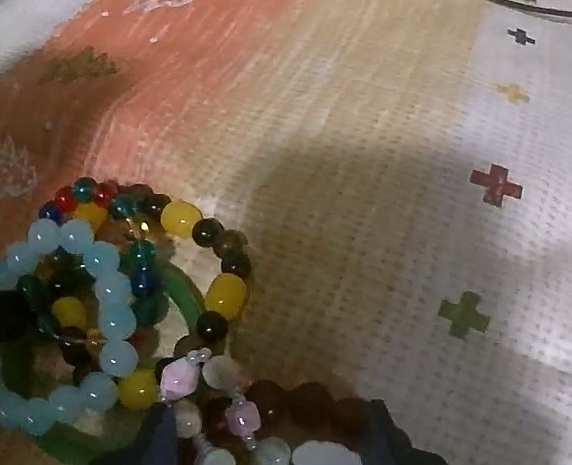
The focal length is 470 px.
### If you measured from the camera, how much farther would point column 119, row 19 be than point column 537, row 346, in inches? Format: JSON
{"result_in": 3.5}

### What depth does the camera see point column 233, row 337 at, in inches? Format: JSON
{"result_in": 5.5}

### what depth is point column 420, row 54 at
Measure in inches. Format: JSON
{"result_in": 7.9}

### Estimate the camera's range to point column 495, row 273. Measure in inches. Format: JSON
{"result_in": 5.7}

